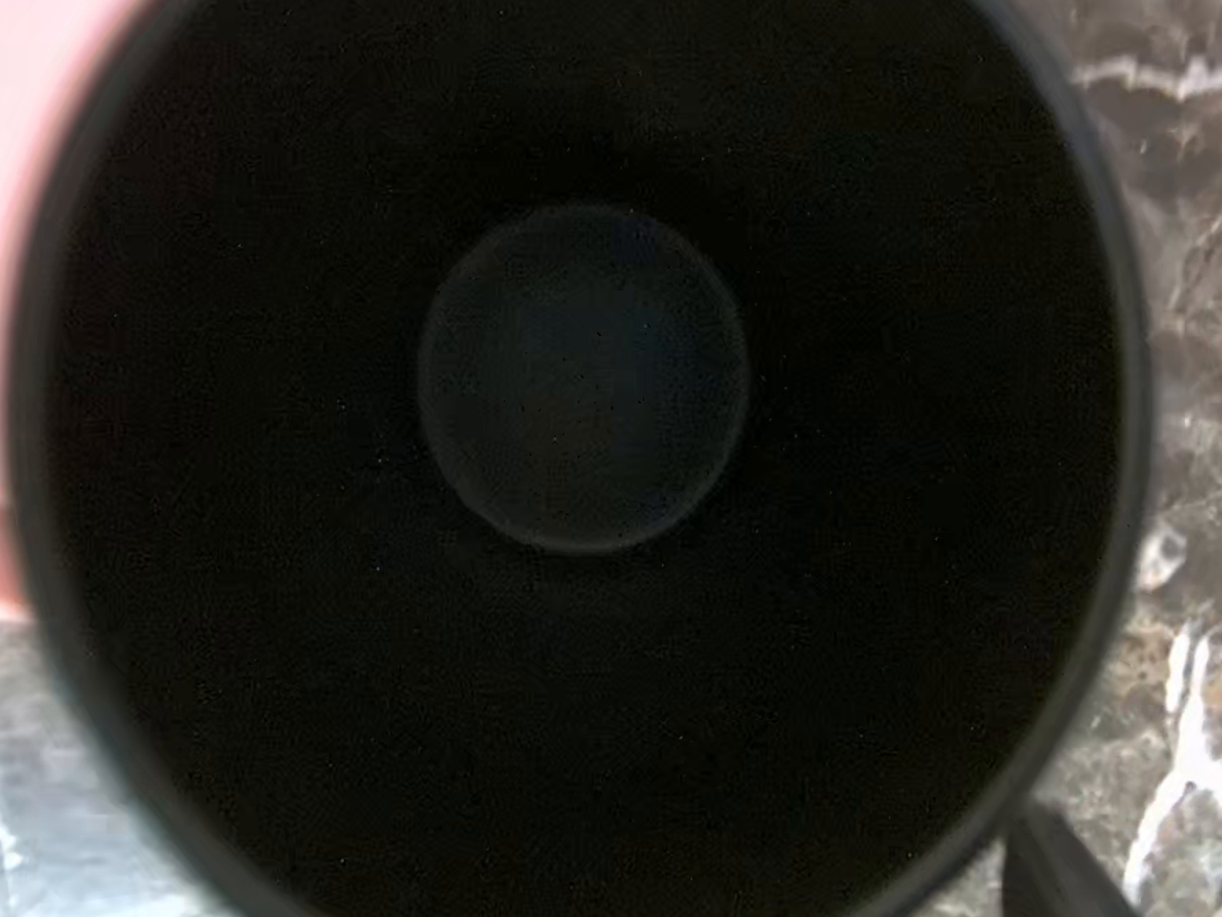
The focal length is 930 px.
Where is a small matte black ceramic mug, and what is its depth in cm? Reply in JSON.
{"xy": [584, 343], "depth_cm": 16.3}
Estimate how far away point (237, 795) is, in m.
0.068
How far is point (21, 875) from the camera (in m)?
0.151
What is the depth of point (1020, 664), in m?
0.082
